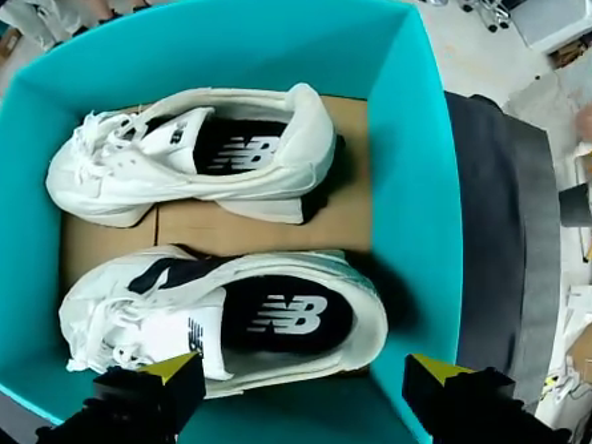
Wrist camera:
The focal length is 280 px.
1. Estimate the distance from the camera to the spot at pixel (193, 350).
141 mm
2. For the spot at pixel (184, 204) and the spot at pixel (250, 194), whose distance to the camera is larger?
The spot at pixel (184, 204)
3. Determine whether the spot at pixel (111, 305) or the spot at pixel (131, 210) is closer to the camera.
The spot at pixel (111, 305)
4. Does the spot at pixel (129, 271) sit beyond the 86 mm mark from the camera?
Yes
5. Give me the depth of the spot at pixel (345, 53).
200 mm
6. What's the 3D distance the spot at pixel (184, 204) to the spot at pixel (250, 194)?
100 mm
